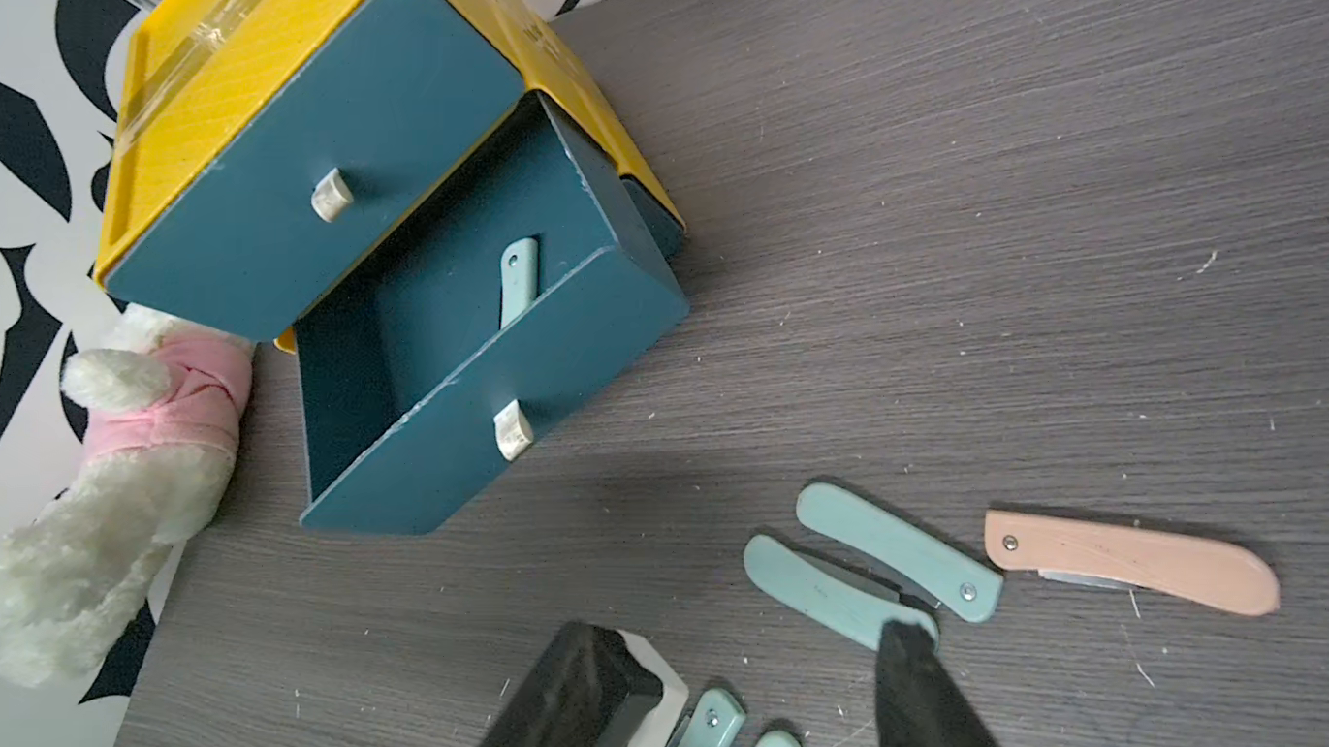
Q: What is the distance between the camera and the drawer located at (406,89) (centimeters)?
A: 27.8 cm.
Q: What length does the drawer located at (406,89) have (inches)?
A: 7.1 in.
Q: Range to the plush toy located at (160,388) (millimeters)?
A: 502 mm.
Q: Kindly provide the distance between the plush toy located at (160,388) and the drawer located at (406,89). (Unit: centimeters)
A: 41.3 cm.
